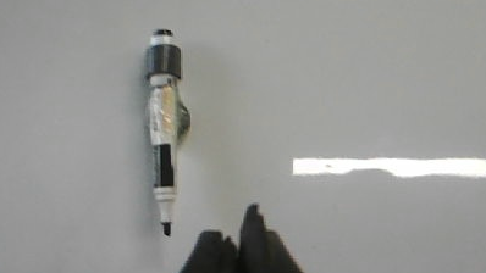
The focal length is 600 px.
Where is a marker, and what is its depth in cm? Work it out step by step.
Location: (169, 116)
Opposite edges: (162, 29), (174, 199)
Span in the image = √((174 − 162)² + (199 − 29)²) = 170 px
Real span ≈ 11.2 cm
Distance from the camera = focal length × real span ÷ span in the image = 600 × 11.2 ÷ 170 = 39.5 cm
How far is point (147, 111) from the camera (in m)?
0.411
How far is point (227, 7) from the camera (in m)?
0.421
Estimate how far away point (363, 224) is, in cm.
39.9
